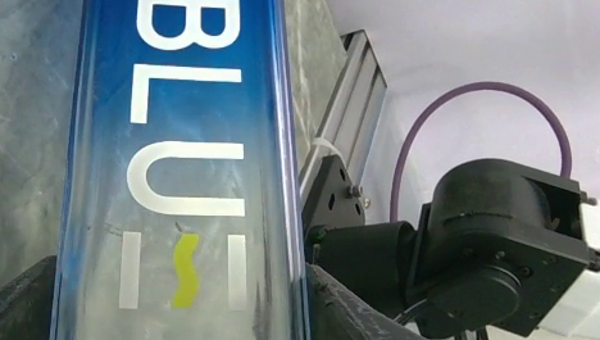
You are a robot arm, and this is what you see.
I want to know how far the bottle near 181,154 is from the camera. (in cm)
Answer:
14.1 centimeters
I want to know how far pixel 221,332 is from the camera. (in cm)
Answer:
12.0 centimeters
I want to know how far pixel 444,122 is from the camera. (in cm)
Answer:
62.5 centimeters
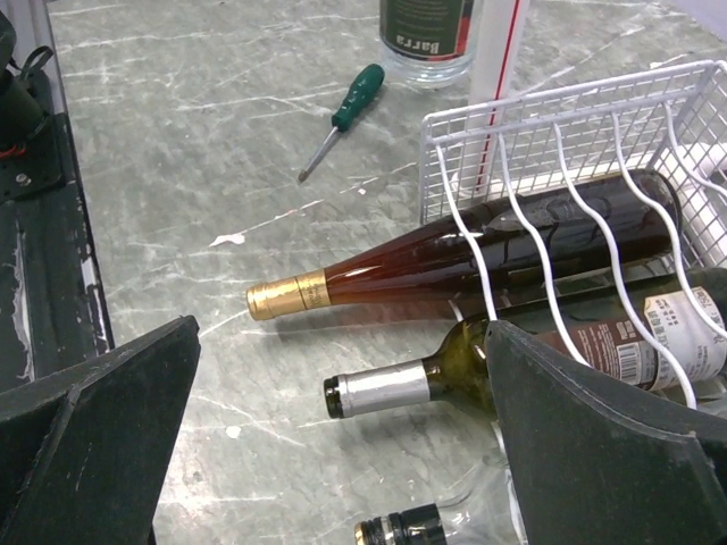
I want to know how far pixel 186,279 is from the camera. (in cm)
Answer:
44.1 centimeters
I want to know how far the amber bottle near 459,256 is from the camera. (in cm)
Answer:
36.0 centimeters
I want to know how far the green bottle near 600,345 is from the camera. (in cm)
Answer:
30.5 centimeters
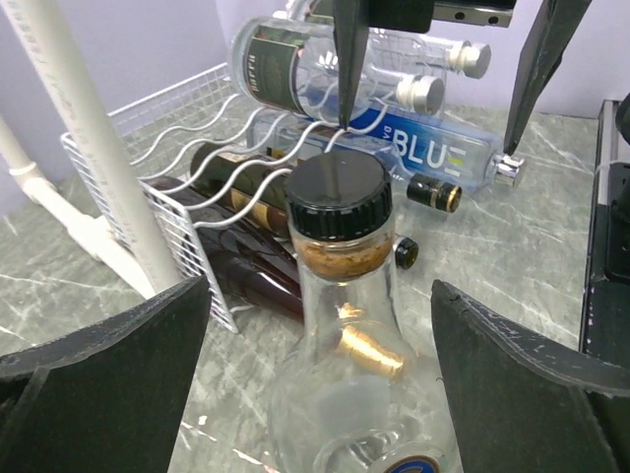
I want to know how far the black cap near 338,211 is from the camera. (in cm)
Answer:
10.3 centimeters
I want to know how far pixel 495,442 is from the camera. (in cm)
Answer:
8.5 centimeters
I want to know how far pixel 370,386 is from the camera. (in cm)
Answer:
14.8 centimeters
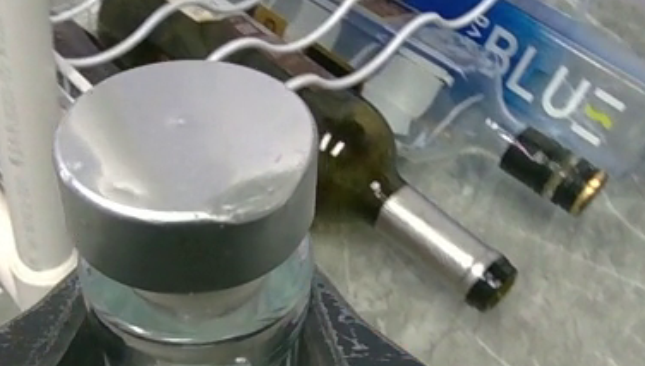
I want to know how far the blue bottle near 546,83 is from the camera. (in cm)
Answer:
46.9 centimeters
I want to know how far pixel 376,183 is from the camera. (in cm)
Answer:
38.3 centimeters
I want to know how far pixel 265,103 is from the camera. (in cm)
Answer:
9.5 centimeters
